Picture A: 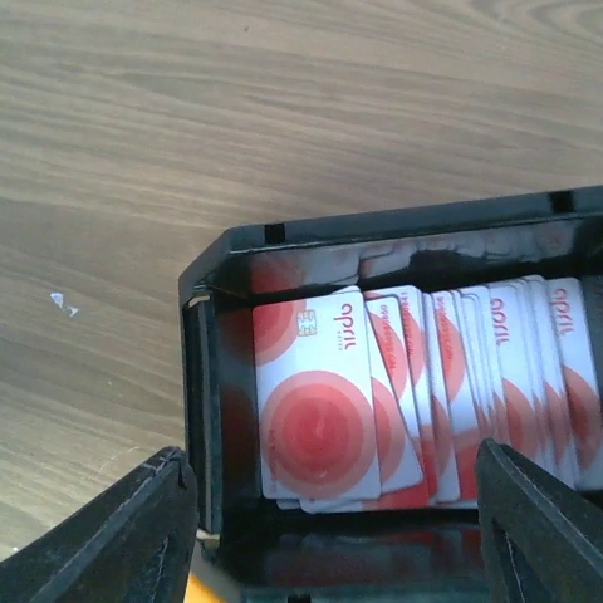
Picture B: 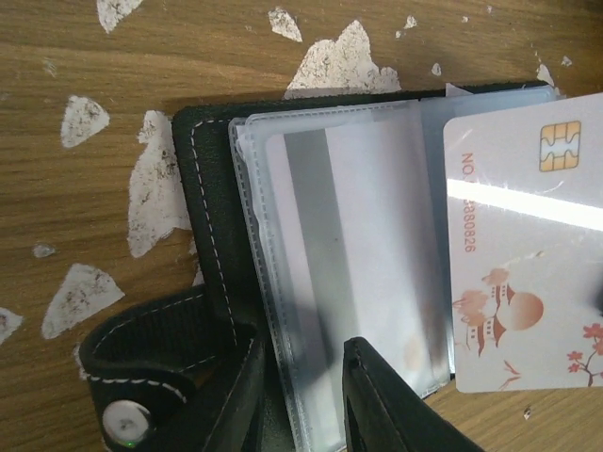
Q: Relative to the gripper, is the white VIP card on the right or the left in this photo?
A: Right.
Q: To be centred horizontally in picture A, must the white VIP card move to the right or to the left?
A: Left.
